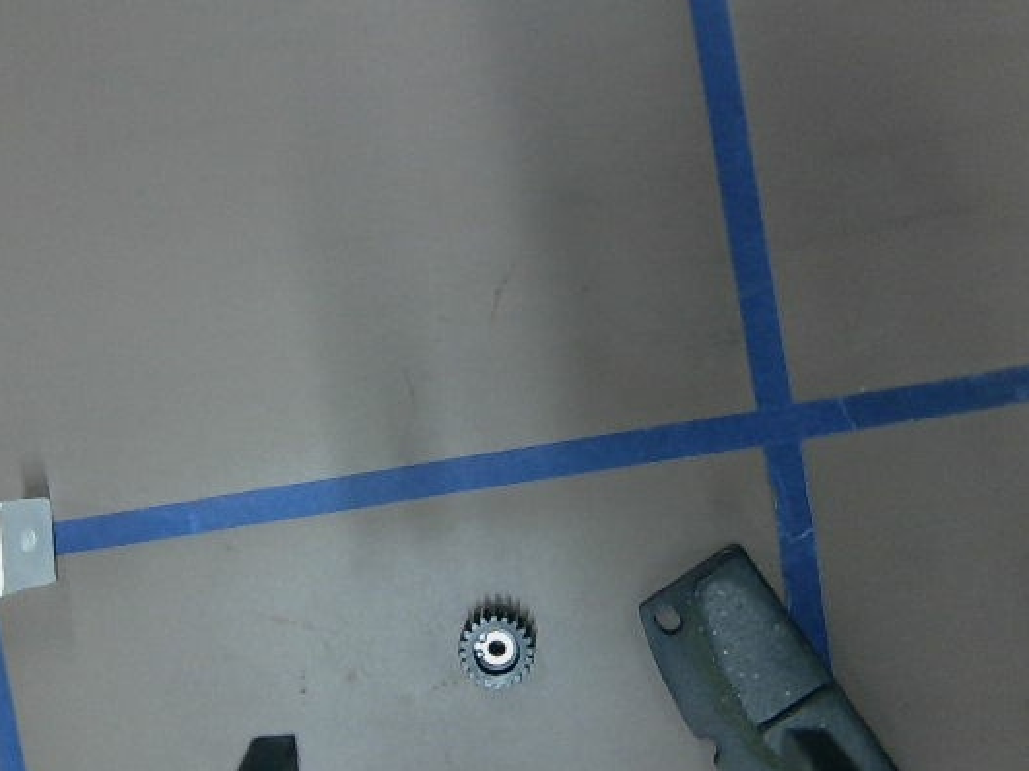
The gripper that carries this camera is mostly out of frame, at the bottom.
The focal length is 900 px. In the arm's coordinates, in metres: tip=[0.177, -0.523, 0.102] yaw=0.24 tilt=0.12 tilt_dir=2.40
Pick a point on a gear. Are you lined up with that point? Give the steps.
Gear: pixel (496, 639)
Going straight down, the gripper lands at: (535, 636)
Error right in the image ≈ -0.011 m
Error up in the image ≈ 0.000 m
Image right, in the arm's axes = (cos(yaw), sin(yaw)) = (cos(0.24), sin(0.24)) = (0.971, 0.238)
Image up, in the arm's axes = (-sin(yaw), cos(yaw)) = (-0.238, 0.971)
Move = error right * image right + error up * image up = -0.011 * (0.971, 0.238) + 0.000 * (-0.238, 0.971) = (-0.011, -0.003) m
Goal = tip + move = (0.177, -0.523) + (-0.011, -0.003) = (0.166, -0.526) m
Length of the move = sqrt((-0.011)^2 + (-0.003)^2) = 0.011 m
Lined up (within 0.02 m)? 0.011 < 0.02, so yes
